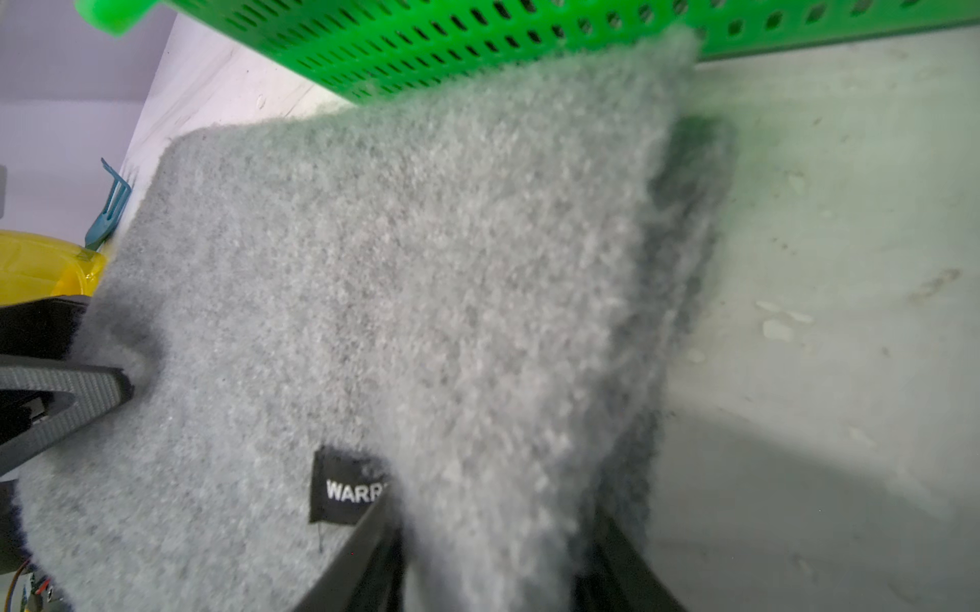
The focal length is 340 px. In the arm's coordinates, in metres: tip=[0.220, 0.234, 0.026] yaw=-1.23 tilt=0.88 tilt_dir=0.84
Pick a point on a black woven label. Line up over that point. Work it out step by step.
Black woven label: pixel (345, 487)
Spot straight below the gripper: (509, 487)
Offset right in the image ≈ -0.042 m
Offset up in the image ≈ -0.001 m
Image right, in the arm's axes = (cos(yaw), sin(yaw)) = (cos(-1.23), sin(-1.23)) = (0.334, -0.942)
Image up, in the arm's axes = (-sin(yaw), cos(yaw)) = (0.942, 0.334)
Move = offset right * image right + offset up * image up = -0.042 * (0.334, -0.942) + (-0.001) * (0.942, 0.334) = (-0.015, 0.039) m
Goal = tip + move = (0.220, 0.234) + (-0.015, 0.039) = (0.205, 0.273) m
Distance to move = sqrt((-0.015)^2 + 0.039^2) = 0.042 m
Already lined up (within 0.02 m)? 0.042 >= 0.02, so no
